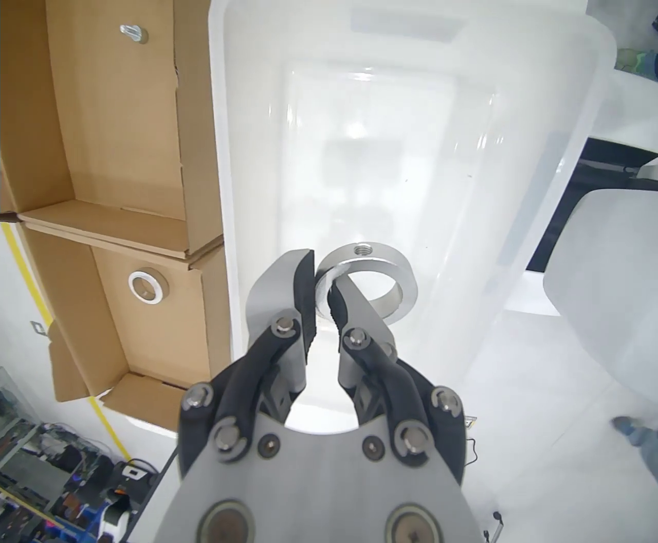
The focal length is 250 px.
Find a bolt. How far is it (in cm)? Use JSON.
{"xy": [133, 34], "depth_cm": 18.8}
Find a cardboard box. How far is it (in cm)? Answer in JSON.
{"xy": [102, 154], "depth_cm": 25.4}
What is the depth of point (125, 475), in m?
2.426
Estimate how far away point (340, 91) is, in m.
0.200
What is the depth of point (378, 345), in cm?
8.6
